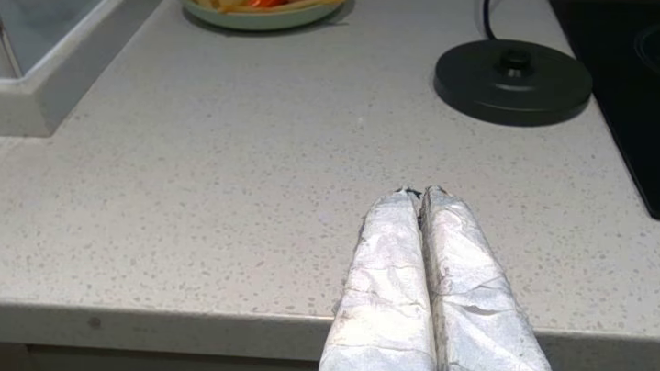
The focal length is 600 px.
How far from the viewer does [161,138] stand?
0.498 m

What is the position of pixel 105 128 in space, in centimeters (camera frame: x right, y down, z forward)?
(-18.3, -4.6, 50.9)

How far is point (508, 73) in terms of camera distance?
1.766 feet

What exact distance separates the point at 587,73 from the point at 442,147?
17.2cm

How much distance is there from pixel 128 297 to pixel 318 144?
19.5 cm

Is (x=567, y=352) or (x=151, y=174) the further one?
(x=151, y=174)

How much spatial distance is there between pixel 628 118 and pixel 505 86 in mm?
106

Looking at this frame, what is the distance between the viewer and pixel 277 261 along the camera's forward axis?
381mm

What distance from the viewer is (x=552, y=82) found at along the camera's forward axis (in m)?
0.529

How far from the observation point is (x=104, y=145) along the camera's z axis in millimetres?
489

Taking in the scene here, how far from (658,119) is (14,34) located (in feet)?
1.695

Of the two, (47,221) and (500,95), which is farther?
(500,95)

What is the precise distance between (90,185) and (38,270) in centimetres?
8.5

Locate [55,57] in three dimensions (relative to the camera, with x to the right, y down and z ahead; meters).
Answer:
(-0.226, -0.105, 0.522)

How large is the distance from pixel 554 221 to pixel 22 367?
1.245ft

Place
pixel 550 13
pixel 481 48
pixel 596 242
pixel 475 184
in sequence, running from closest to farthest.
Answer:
1. pixel 596 242
2. pixel 475 184
3. pixel 481 48
4. pixel 550 13

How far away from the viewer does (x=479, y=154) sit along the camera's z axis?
0.470 metres

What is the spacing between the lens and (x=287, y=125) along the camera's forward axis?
20.12 inches

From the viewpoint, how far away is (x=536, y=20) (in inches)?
26.63

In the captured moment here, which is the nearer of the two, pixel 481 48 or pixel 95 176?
pixel 95 176

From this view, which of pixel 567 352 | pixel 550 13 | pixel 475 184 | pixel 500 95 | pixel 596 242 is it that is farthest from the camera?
pixel 550 13

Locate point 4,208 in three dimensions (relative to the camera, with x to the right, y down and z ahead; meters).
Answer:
(-0.226, 0.017, 0.431)

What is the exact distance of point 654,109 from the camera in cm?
50.8
